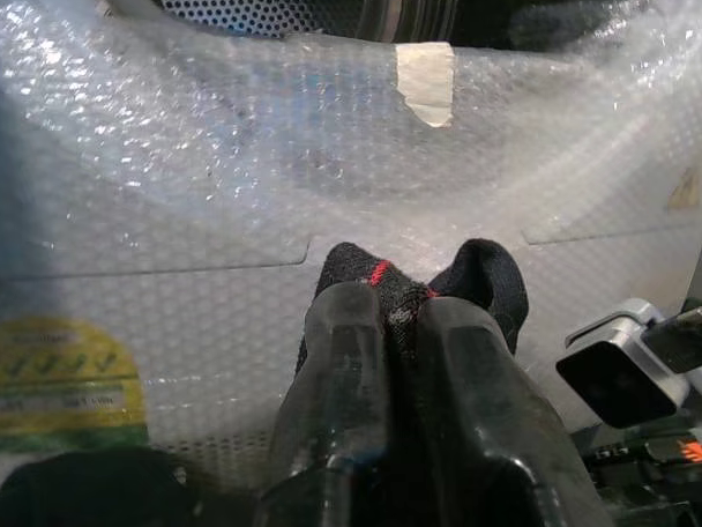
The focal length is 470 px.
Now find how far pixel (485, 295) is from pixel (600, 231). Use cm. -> Roughly 23.4 cm
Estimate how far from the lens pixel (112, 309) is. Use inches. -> Roughly 8.7 in
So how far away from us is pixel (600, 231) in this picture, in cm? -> Roughly 32.1 cm
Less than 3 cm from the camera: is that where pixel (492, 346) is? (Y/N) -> N
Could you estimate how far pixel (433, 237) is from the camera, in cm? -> Roughly 26.4 cm
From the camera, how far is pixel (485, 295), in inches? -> Roughly 5.2 in
